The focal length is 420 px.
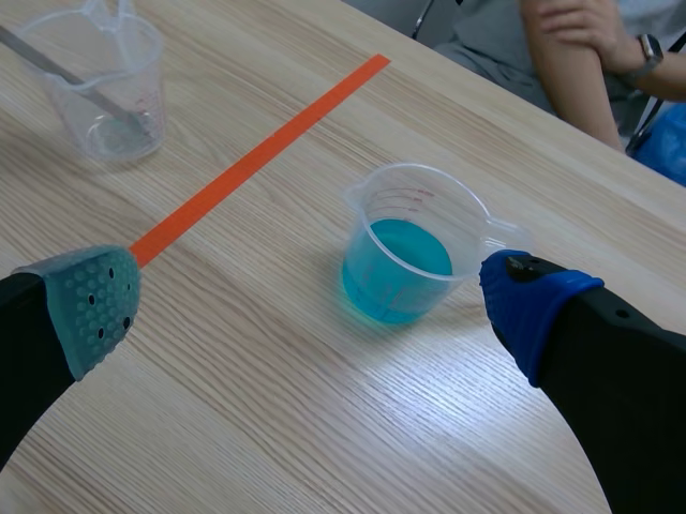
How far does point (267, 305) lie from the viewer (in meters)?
0.308

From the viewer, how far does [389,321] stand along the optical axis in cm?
30.7

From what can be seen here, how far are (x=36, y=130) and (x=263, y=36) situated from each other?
0.835 feet

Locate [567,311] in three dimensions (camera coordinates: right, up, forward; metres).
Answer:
(0.044, -0.011, 0.084)

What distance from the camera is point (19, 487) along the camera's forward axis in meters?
0.227

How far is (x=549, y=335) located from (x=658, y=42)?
32.15 inches

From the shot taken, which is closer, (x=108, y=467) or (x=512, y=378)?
(x=108, y=467)

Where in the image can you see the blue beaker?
(398, 257)

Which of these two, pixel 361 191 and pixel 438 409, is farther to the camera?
pixel 438 409

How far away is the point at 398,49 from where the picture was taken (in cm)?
51.6

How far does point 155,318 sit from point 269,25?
0.380m

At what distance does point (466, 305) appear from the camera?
339mm

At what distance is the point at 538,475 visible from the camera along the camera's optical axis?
0.916ft

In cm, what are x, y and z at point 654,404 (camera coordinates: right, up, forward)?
(4.7, -2.3, 6.4)

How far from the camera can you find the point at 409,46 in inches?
20.64

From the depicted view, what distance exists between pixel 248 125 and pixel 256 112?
20 millimetres

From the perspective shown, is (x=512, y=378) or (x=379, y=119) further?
(x=379, y=119)

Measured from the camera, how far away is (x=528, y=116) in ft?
1.618
